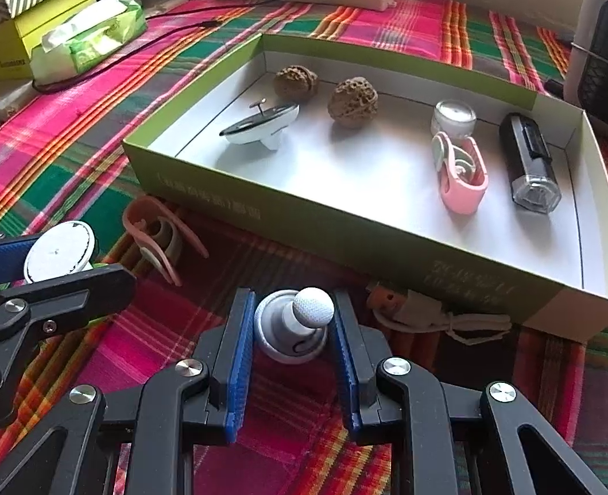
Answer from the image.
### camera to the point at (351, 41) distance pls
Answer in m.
0.288

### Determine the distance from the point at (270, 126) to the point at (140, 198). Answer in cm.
7.6

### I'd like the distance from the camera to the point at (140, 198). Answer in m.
0.157

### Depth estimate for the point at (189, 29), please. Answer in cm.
33.4

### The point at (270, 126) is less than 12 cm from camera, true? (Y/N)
N

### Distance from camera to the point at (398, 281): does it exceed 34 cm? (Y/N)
N

